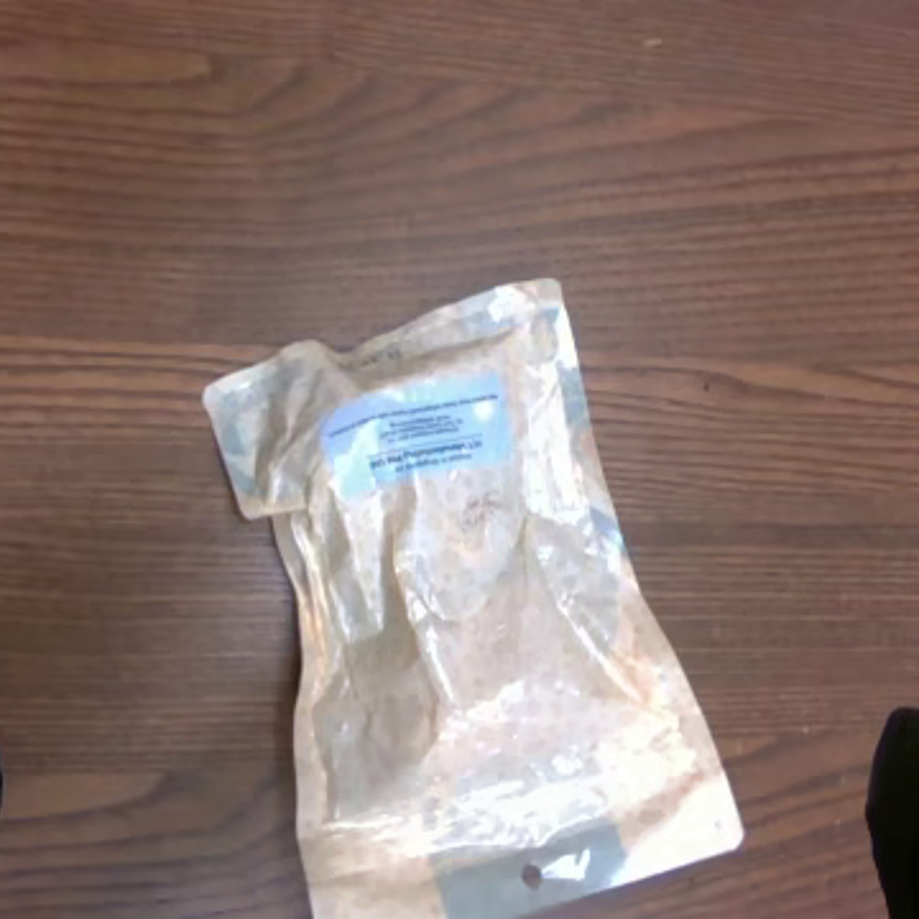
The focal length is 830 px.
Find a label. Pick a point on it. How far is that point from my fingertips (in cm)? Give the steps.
Where the fingertips would meet: pixel (411, 755), depth ~ 9.5 cm
Label: pixel (430, 425), depth ~ 30.8 cm
Forward = object depth - fingertip depth = 30.8 - 9.5 = 21.3 cm
Right of the fingertips ~ 0.5 cm
Down from the fingertips ~ -4.7 cm
Straight-line distance = sqrt(forward**2 + right**2 + down**2) = sqrt(21.3**2 + 0.5**2 + (-4.7)**2) = 21.8 cm
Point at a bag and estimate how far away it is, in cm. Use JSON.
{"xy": [514, 782], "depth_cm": 29.7}
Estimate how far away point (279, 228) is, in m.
0.338
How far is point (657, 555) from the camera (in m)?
0.354
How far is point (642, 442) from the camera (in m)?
0.358
